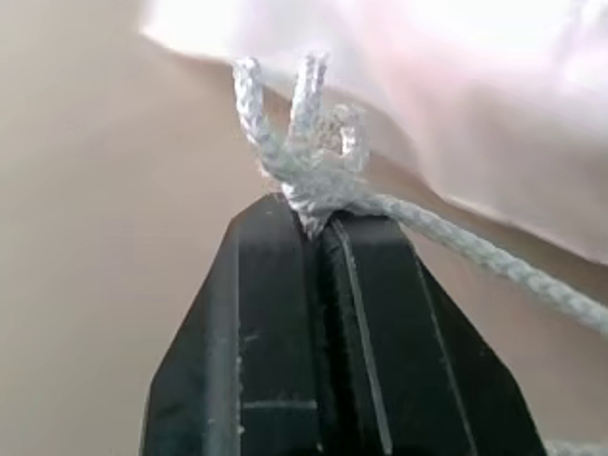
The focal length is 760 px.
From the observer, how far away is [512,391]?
0.067m

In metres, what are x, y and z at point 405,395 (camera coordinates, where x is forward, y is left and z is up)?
(0.064, -0.008, -0.014)

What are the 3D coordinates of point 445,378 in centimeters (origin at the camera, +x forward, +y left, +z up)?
(6.6, -1.2, -1.3)

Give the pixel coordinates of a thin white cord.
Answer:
(520,279)

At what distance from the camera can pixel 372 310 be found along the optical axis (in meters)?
0.070

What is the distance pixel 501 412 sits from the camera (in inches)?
2.57

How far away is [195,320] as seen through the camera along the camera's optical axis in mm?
70

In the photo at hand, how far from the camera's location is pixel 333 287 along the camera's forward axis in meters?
0.074

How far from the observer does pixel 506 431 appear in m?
0.064

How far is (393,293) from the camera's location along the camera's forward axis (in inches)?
2.85

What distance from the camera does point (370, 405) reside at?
63 millimetres
